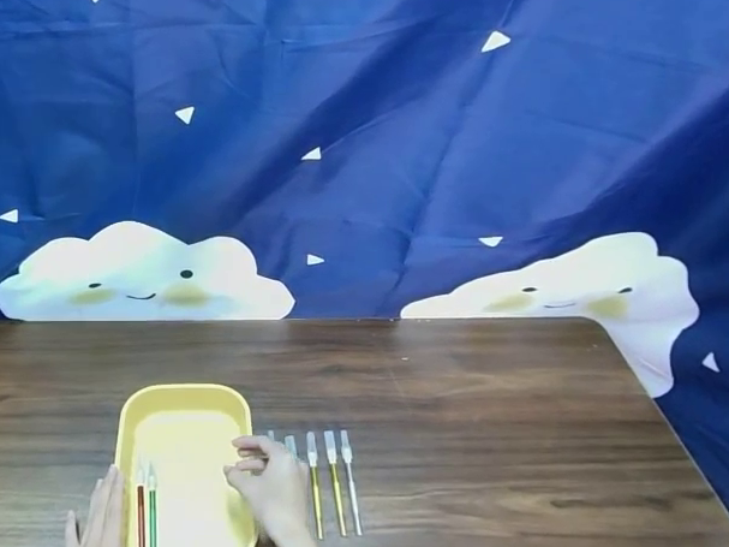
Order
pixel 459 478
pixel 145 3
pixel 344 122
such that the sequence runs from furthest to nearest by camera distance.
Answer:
pixel 459 478 → pixel 344 122 → pixel 145 3

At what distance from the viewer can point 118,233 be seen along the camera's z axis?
732 mm

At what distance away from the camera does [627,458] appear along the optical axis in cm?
87.7

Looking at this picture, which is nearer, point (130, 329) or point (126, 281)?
point (126, 281)

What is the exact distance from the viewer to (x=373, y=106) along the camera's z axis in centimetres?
66.4

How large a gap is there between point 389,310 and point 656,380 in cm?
37.6

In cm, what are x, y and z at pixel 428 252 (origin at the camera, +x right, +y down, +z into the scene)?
(8.1, -3.1, 81.5)

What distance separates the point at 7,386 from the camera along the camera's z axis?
0.762 metres

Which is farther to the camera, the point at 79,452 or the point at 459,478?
the point at 459,478

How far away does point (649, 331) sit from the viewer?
993 millimetres

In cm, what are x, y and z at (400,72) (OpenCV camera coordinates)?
(3.6, -23.6, 63.2)

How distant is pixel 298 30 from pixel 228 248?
353 mm

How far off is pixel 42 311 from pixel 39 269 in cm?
11.3

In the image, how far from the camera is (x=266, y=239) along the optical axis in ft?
2.610

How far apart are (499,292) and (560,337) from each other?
0.512ft

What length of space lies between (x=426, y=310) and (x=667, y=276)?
12.59 inches

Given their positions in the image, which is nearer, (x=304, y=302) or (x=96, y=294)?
(x=96, y=294)

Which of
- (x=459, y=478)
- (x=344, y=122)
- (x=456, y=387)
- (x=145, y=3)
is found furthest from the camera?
(x=456, y=387)

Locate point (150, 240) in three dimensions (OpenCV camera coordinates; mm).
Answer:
(-291, -50, 754)

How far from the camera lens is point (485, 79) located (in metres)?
0.658

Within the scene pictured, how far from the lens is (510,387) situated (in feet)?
3.019

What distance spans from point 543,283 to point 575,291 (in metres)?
0.053

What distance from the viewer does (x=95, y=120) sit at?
599mm
